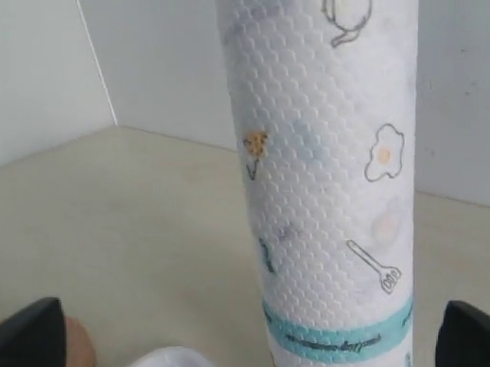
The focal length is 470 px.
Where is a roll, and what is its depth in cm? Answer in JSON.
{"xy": [321, 71], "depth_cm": 16.7}
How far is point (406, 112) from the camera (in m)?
0.187
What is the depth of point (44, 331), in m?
0.106
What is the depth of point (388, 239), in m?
0.205
